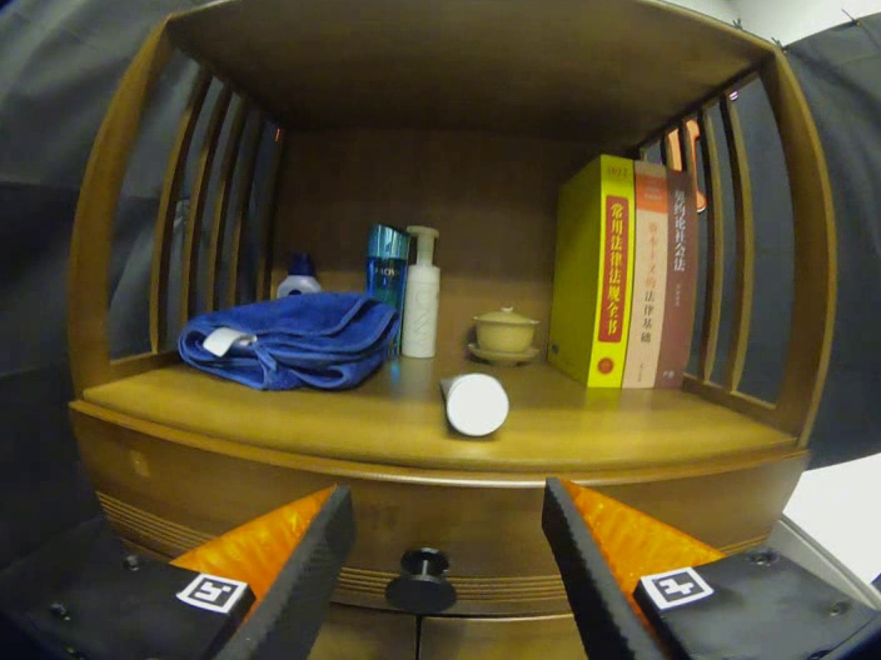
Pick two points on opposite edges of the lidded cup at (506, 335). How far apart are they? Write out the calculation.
Real size ~ 8.1 cm
Edge pixels: (469, 335), (534, 335)
Size in the image = 534 - 469 = 65 px
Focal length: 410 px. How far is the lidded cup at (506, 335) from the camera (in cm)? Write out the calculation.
Depth = focal length * real size / size in the image = 410 * 8.1 / 65 = 51.1 cm
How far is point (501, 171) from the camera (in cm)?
54.7
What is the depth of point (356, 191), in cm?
54.8
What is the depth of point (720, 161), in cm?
34.7
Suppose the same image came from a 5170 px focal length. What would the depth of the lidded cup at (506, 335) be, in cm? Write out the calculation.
Depth = focal length * real size / size in the image = 5170 * 8.1 / 65 = 644.3 cm
